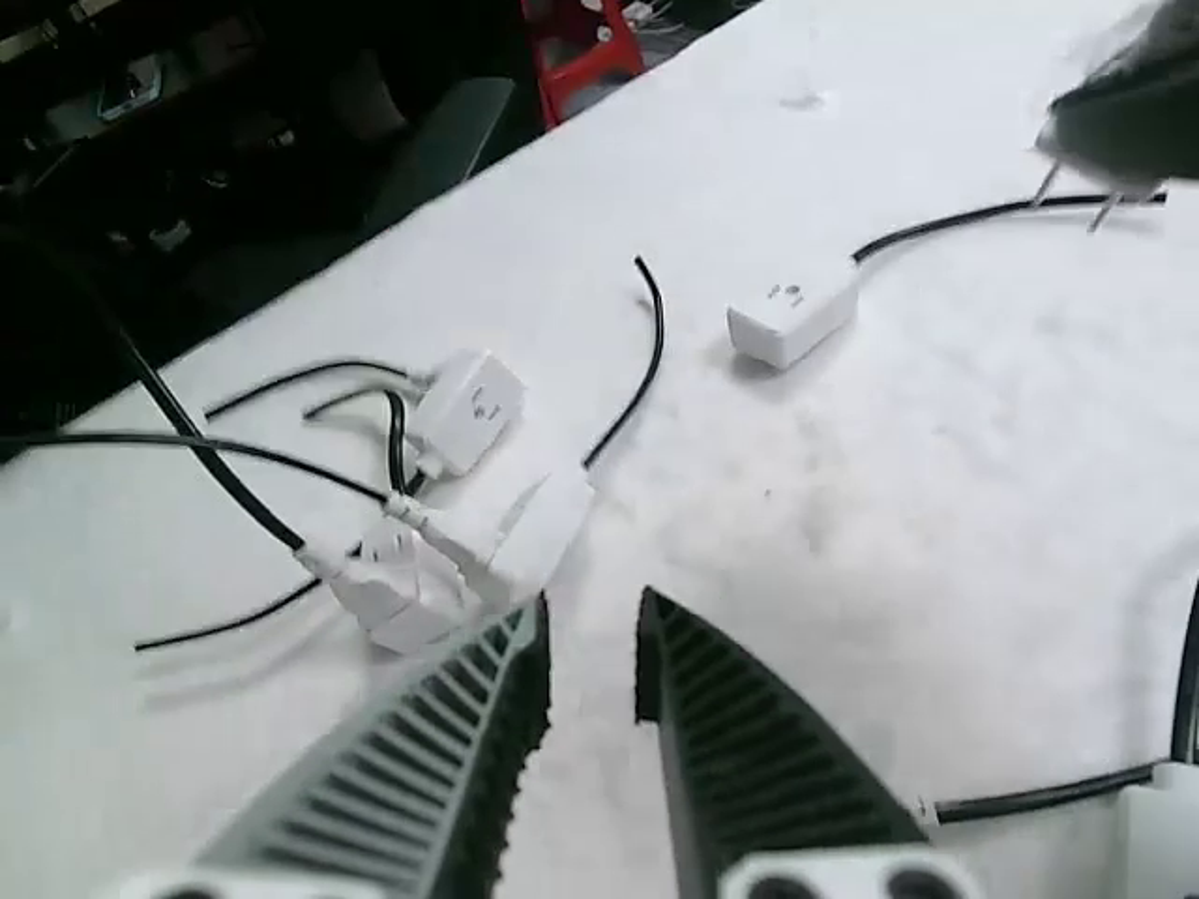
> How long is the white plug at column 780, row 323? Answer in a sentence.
It's 5.1 centimetres long.
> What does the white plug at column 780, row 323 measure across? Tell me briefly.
Roughly 2.7 centimetres.
